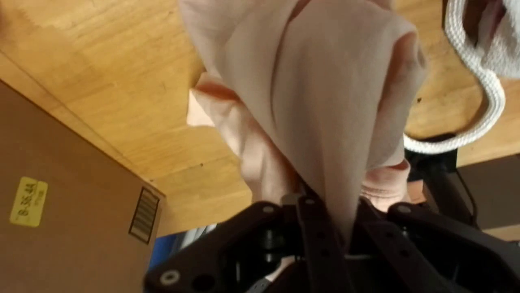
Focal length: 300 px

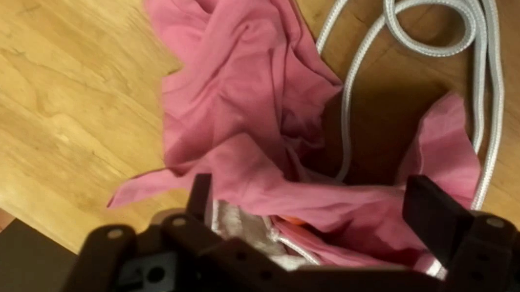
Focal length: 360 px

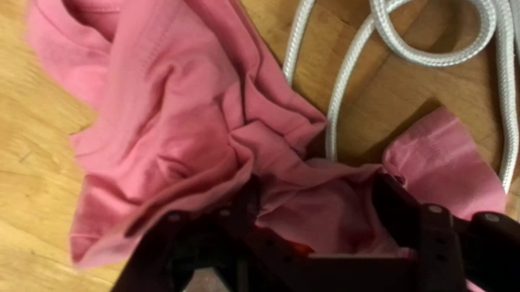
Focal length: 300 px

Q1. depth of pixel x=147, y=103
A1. 0.141 m.

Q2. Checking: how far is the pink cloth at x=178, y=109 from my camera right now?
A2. 0.140 m.

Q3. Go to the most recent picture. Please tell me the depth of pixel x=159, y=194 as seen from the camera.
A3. 0.146 m.

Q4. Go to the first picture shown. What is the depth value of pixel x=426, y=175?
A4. 0.398 m.

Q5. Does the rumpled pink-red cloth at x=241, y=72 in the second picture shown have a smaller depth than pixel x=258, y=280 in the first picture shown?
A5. No.

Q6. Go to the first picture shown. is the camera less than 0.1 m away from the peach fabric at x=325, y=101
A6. No.

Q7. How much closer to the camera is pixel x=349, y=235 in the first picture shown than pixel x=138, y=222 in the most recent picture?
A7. 0.023 m.

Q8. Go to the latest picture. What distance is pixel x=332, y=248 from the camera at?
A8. 0.155 m.

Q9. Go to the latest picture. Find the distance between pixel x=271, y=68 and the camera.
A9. 0.144 m.

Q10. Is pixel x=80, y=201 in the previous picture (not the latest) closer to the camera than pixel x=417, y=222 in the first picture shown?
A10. No.

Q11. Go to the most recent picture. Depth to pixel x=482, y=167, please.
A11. 0.151 m.

